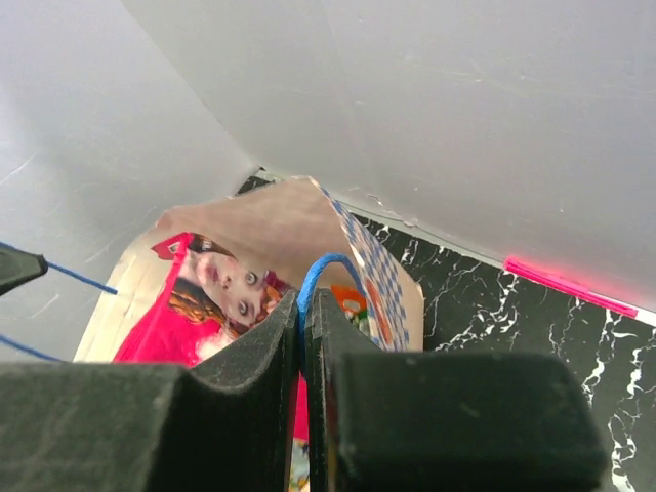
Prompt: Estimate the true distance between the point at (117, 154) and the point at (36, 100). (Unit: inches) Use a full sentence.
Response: The segment joining the point at (117, 154) and the point at (36, 100) has a length of 5.4 inches.

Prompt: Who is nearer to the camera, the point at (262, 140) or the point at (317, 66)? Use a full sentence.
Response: Of the point at (262, 140) and the point at (317, 66), the shallower in depth is the point at (317, 66).

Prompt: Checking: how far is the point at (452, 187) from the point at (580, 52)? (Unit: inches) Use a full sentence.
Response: The point at (452, 187) and the point at (580, 52) are 9.4 inches apart.

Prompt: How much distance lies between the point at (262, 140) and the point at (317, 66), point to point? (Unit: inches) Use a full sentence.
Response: The point at (262, 140) and the point at (317, 66) sit about 12.2 inches from each other.

